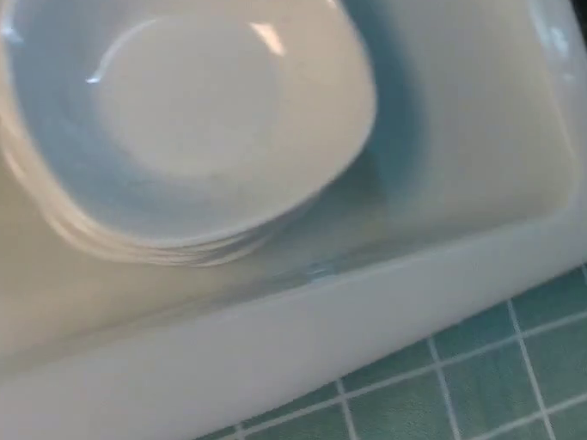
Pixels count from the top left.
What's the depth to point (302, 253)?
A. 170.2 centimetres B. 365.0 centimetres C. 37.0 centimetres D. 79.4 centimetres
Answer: C. 37.0 centimetres
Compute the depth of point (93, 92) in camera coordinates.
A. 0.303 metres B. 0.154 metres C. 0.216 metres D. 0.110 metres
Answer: A. 0.303 metres
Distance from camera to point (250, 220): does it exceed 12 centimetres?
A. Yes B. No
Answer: A. Yes
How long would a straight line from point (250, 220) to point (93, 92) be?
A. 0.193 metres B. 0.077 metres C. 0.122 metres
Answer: B. 0.077 metres
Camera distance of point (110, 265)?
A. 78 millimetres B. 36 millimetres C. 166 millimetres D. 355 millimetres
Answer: D. 355 millimetres
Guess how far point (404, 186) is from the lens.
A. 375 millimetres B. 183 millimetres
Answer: A. 375 millimetres
